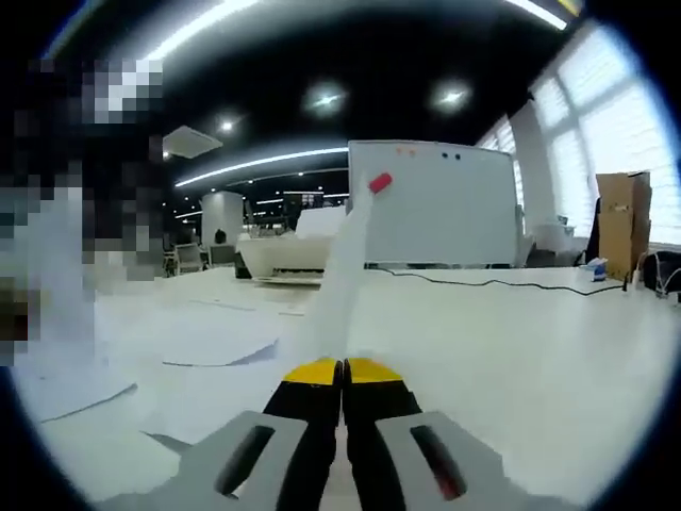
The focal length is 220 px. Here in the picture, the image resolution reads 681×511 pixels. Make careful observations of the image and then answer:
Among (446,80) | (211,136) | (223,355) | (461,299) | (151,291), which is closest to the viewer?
(223,355)

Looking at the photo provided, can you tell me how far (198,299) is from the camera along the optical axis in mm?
479

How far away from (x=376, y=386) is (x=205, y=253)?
386.2 cm

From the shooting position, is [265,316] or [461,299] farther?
[461,299]

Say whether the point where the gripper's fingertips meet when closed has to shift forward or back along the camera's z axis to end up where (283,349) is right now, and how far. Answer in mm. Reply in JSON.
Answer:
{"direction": "forward", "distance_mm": 138}

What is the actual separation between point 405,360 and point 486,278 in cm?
60.2

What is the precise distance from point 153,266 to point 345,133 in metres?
4.541

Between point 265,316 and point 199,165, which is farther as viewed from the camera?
point 199,165

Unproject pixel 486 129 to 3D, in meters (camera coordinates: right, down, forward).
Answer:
(2.438, -2.168, 2.702)

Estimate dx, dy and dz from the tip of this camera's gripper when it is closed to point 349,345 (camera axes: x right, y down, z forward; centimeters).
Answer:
(-0.1, 5.9, 15.2)

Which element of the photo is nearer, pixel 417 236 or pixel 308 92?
pixel 417 236

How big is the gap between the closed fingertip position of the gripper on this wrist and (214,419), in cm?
13.7

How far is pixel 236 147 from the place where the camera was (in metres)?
3.470

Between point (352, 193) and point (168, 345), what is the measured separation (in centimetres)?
93.8

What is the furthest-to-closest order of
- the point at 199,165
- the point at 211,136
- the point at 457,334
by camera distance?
the point at 199,165 → the point at 211,136 → the point at 457,334

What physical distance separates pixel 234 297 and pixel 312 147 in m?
4.177

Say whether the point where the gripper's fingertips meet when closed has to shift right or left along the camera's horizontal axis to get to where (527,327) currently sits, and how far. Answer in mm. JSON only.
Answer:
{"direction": "right", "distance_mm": 284}

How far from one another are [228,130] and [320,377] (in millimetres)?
3873

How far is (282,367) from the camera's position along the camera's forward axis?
22.2cm

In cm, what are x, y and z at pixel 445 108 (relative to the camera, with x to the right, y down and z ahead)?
(161.3, -233.8, 262.5)

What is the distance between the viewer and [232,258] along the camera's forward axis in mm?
2983

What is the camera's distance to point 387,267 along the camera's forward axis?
3.325ft

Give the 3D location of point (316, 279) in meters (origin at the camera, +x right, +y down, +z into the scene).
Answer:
(-0.071, 0.060, 0.640)

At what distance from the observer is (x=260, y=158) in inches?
158.07

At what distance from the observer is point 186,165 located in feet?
11.792

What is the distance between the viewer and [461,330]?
29.4 cm

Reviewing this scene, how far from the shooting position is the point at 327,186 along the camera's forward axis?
17.214 ft
